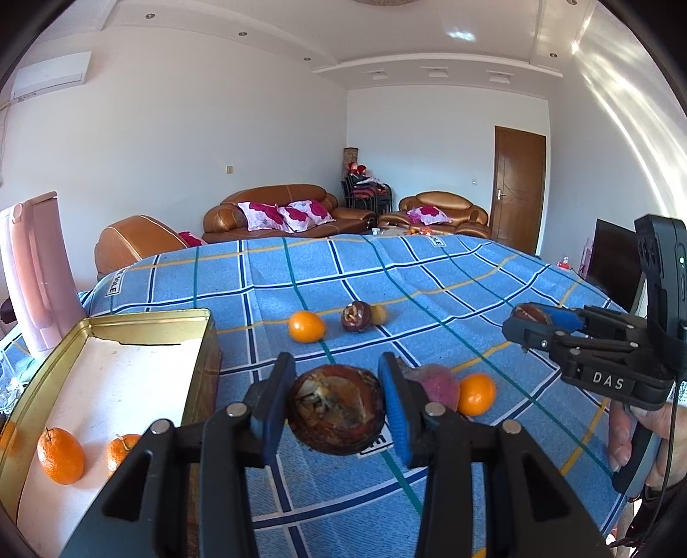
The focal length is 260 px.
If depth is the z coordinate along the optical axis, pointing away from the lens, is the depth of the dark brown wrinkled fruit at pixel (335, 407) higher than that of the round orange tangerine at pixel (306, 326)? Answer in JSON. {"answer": "no"}
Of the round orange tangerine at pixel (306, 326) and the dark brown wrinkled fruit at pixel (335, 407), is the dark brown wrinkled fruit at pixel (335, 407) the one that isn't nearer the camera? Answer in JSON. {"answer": "no"}
